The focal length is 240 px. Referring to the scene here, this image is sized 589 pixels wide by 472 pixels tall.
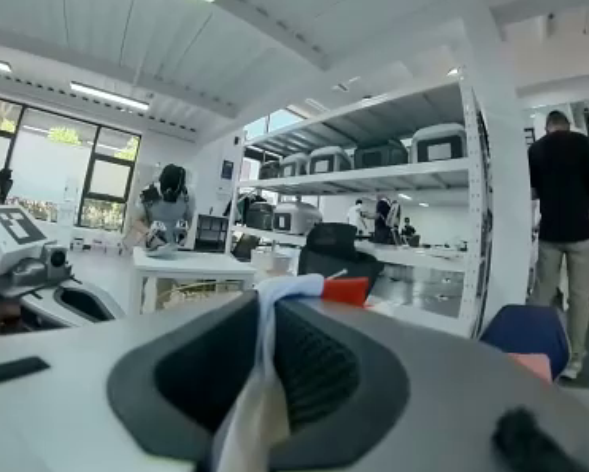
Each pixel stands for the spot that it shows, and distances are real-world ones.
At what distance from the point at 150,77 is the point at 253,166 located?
334.9cm

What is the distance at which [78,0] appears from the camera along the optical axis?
1026 mm

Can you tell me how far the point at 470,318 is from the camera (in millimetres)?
909

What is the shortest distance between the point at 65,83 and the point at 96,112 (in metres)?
0.92

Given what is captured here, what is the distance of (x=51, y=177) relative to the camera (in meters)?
3.34

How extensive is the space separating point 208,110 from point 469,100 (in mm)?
3598

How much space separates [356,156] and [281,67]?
1.87 metres

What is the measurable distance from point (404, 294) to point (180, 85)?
4.62m

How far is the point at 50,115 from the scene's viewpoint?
3.00 m

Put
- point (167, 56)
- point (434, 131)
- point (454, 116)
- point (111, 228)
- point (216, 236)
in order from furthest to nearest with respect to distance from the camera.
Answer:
point (216, 236), point (111, 228), point (167, 56), point (454, 116), point (434, 131)

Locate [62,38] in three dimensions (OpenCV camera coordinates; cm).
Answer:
(-284.1, -223.7, 147.3)

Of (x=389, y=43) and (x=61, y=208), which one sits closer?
(x=389, y=43)

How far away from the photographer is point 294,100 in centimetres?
277.8

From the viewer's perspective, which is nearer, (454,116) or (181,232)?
(454,116)

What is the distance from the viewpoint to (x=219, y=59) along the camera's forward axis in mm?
2275

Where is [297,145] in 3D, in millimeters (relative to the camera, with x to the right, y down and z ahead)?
(42, -843, 2150)

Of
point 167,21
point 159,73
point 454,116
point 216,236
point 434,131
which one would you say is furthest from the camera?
point 216,236

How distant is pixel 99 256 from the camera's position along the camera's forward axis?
3.77m

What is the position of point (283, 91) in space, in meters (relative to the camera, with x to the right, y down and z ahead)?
(-0.110, -1.805, 2.659)

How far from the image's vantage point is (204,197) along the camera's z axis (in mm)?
5359

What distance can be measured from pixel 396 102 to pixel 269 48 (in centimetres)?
174.6

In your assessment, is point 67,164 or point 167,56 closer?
point 167,56

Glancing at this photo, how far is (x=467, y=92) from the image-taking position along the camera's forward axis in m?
0.86
